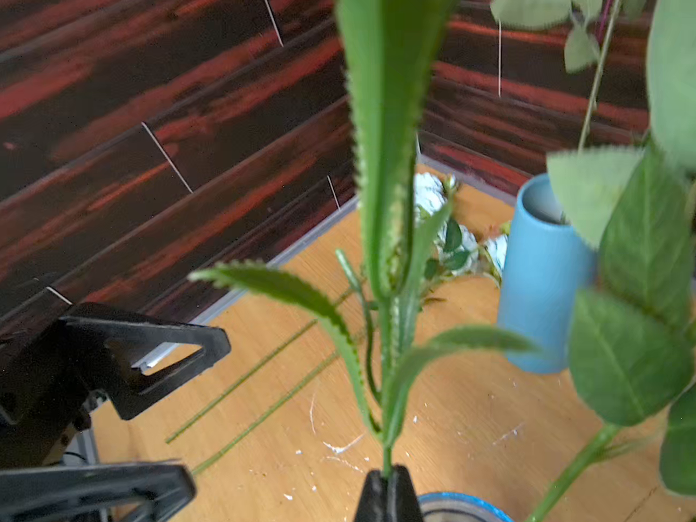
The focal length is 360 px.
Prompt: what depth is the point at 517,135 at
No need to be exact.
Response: Somewhere near 22 inches.

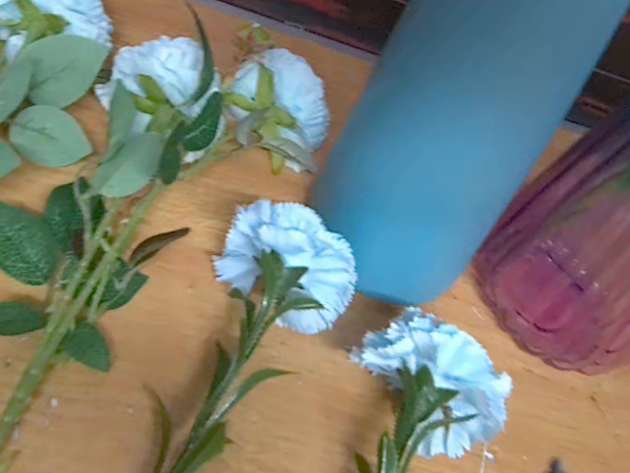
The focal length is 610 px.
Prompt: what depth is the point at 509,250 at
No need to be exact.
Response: Somewhere near 14 inches.

